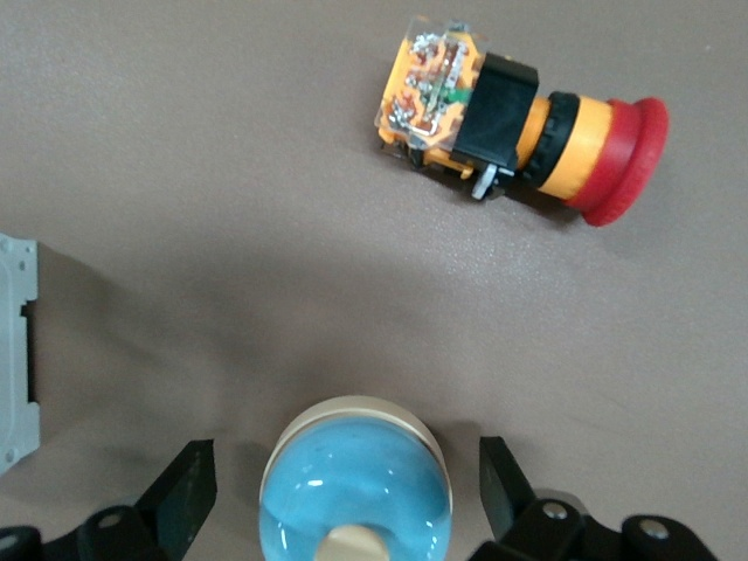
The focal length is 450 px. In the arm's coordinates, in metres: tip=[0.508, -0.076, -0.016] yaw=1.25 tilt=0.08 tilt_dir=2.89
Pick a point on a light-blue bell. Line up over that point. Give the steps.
Light-blue bell: pixel (357, 497)
Going straight down, the gripper lands at: (346, 446)
Gap right in the image ≈ 0.006 m
Gap up in the image ≈ 0.002 m
Image right, in the arm's axes = (cos(yaw), sin(yaw)) = (cos(1.25), sin(1.25)) = (0.315, 0.949)
Image up, in the arm's axes = (-sin(yaw), cos(yaw)) = (-0.949, 0.315)
Move = gap right × image right + gap up × image up = 0.006 × (0.315, 0.949) + 0.002 × (-0.949, 0.315) = (0.000, 0.006) m
Target = tip + move = (0.508, -0.076) + (0.000, 0.006) = (0.508, -0.070) m
Length of the move = √(0.000² + 0.006²) = 0.006 m
Lined up before moving (within 0.02 m)? 0.006 < 0.02, so yes
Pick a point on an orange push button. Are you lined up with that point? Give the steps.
Orange push button: pixel (526, 123)
Going straight down, the gripper lands at: (346, 446)
Gap right in the image ≈ 0.055 m
Gap up in the image ≈ 0.105 m
Image right, in the arm's axes = (cos(yaw), sin(yaw)) = (cos(1.25), sin(1.25)) = (0.315, 0.949)
Image up, in the arm's axes = (-sin(yaw), cos(yaw)) = (-0.949, 0.315)
Move = gap right × image right + gap up × image up = 0.055 × (0.315, 0.949) + 0.105 × (-0.949, 0.315) = (-0.082, 0.085) m
Target = tip + move = (0.508, -0.076) + (-0.082, 0.085) = (0.426, 0.009) m
Length of the move = √((-0.082)² + 0.085²) = 0.118 m
Lined up (within 0.02 m)? 0.118 ≥ 0.02, so no
